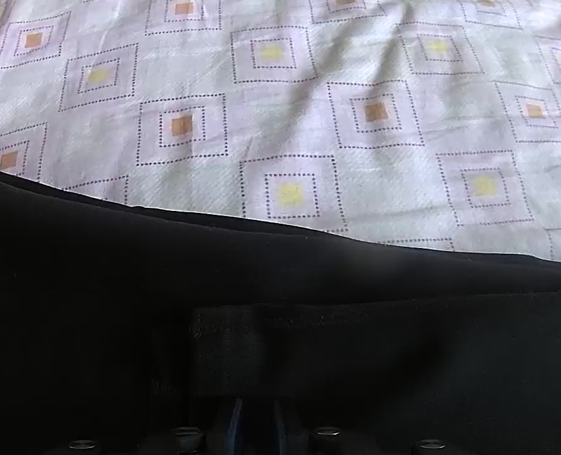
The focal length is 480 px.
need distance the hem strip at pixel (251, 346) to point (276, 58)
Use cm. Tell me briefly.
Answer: About 14.6 centimeters, straight-line.
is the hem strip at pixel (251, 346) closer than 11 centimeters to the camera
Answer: no
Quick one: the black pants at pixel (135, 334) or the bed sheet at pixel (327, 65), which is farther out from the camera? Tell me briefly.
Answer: I think the bed sheet.
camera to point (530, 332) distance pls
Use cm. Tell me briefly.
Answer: I'd say 14.8 centimeters.
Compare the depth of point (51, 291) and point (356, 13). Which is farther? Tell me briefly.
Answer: Point (356, 13), it's more distant.
